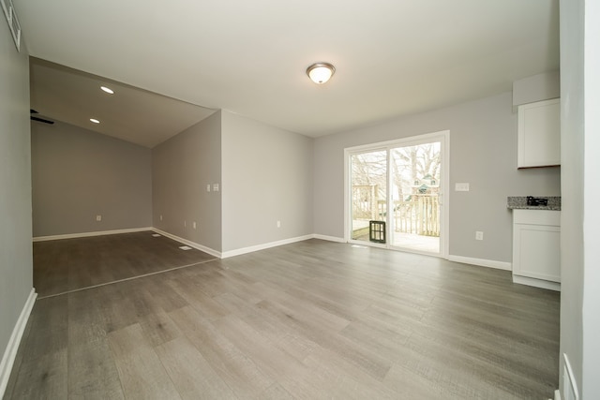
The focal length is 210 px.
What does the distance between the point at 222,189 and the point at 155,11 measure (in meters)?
2.28

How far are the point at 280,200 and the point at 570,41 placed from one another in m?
3.95

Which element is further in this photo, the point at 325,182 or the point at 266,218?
the point at 325,182

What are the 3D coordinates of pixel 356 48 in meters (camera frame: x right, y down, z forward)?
(0.53, -1.42, 2.00)

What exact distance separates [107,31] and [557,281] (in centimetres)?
485

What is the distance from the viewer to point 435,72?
94.0 inches

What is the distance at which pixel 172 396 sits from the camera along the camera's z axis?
3.58 feet

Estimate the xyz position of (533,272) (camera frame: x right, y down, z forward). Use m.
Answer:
(2.54, 0.78, 2.32)

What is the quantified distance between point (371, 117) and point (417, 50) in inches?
69.7

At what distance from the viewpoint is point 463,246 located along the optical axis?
3.20 m

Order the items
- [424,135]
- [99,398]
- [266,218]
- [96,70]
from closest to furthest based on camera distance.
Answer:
[99,398] → [96,70] → [424,135] → [266,218]

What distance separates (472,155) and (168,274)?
15.0ft

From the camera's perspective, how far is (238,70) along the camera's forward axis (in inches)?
93.4

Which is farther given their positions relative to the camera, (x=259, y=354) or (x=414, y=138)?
(x=414, y=138)

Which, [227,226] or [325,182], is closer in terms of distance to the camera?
[227,226]

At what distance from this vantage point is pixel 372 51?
2.03 metres

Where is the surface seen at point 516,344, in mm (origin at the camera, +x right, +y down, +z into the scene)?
(1469, 982, 1452)

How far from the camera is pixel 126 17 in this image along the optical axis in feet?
5.45

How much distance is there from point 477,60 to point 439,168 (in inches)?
73.7

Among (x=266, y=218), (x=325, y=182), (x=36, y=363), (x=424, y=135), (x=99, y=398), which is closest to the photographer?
(x=99, y=398)

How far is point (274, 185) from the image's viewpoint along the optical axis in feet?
14.2

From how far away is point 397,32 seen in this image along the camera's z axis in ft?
5.89

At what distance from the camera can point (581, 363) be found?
719 millimetres
